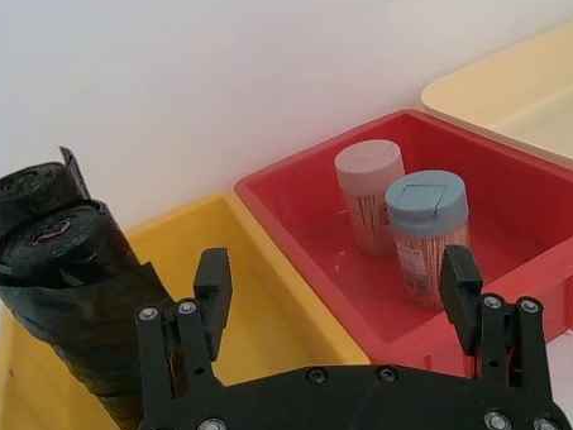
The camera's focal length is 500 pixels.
### How far away from the viewer does pixel (x=70, y=67) sit? (in cm) Number only.
37.5

### What's the camera's distance to pixel (x=309, y=393)? (in cm) Number only.
11.4

### Quick one: depth of pixel (x=294, y=75)? (in cm) Number only.
45.8

### the depth at pixel (x=482, y=34)? (in cm) Number only.
54.1

